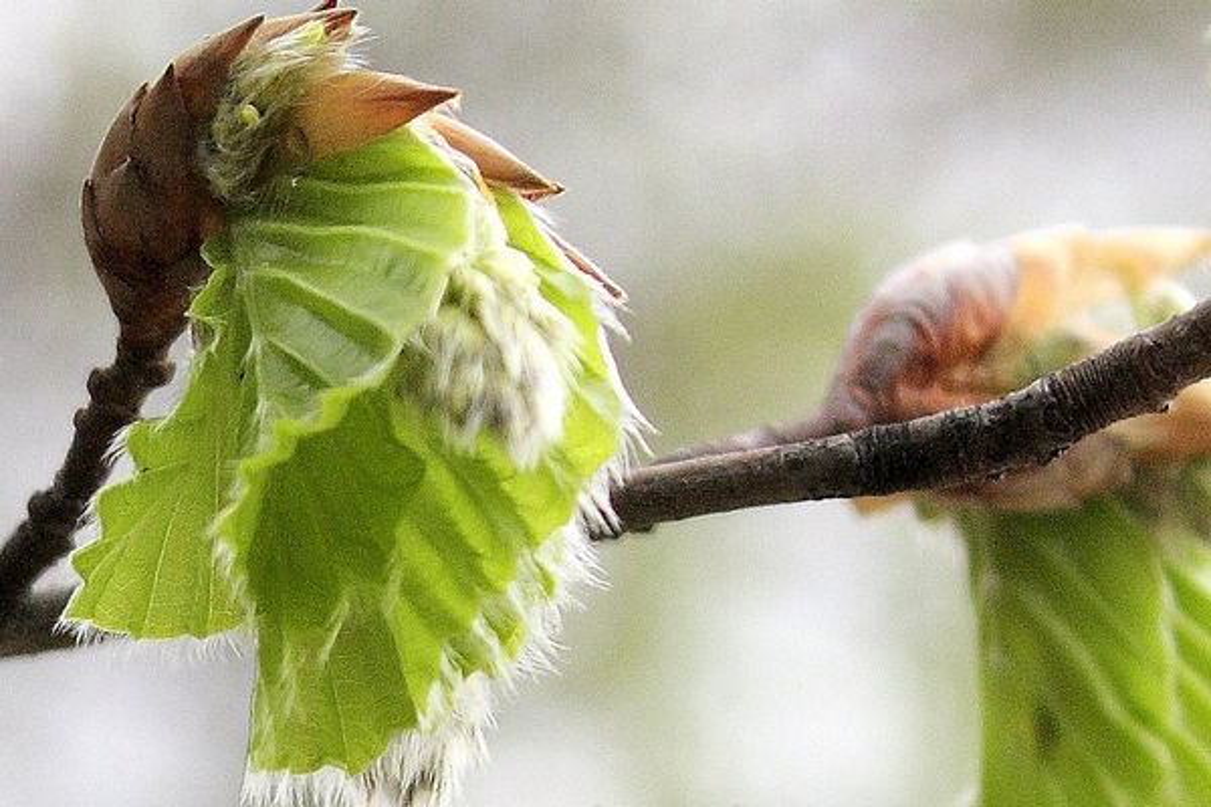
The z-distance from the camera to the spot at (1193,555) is 15.4 cm.
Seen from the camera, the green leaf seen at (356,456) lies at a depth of 11.7 cm.
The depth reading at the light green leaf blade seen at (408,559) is 11.9 cm.
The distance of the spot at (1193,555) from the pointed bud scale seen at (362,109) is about 6.2 cm.
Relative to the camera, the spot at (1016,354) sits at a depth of 15.4 cm.
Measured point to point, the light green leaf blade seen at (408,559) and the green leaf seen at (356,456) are 0.6 cm apart.
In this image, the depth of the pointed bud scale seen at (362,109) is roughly 12.0 cm.
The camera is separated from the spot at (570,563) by 12.2 cm.
